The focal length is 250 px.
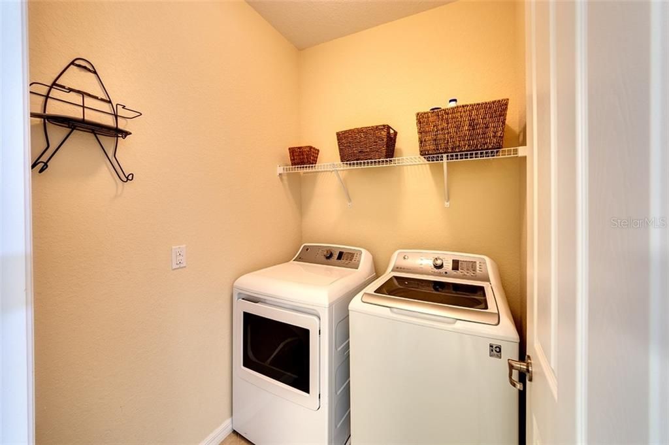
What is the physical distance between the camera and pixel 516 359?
969 millimetres

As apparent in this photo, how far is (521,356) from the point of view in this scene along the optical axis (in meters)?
1.32

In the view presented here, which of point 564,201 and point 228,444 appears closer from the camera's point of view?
point 564,201

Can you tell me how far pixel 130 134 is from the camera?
111 centimetres

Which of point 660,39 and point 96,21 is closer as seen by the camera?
point 660,39

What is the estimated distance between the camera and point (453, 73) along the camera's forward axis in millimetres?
1693

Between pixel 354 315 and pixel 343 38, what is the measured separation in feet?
7.09

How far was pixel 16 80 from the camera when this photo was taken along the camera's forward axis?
1.37 feet

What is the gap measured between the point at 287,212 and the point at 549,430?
1.87m

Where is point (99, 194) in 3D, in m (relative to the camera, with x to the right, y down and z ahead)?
(-0.97, -0.12, 1.03)

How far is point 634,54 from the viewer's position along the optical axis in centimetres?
29

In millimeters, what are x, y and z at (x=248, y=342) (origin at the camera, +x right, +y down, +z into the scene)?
(-536, 746, 1549)

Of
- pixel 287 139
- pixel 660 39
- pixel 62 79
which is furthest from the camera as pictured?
pixel 287 139

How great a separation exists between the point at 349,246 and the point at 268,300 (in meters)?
0.79

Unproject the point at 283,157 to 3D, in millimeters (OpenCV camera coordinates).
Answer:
(-424, -535, 2053)

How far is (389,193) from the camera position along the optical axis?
1.93 m

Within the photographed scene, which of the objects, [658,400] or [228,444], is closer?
[658,400]

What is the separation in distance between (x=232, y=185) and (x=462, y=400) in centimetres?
165

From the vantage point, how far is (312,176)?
7.24ft

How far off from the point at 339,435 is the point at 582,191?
1629 mm

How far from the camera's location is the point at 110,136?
106 cm

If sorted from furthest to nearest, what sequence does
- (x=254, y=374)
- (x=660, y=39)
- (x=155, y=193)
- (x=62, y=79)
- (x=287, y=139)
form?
(x=287, y=139)
(x=254, y=374)
(x=155, y=193)
(x=62, y=79)
(x=660, y=39)

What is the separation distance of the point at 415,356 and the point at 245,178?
145 cm
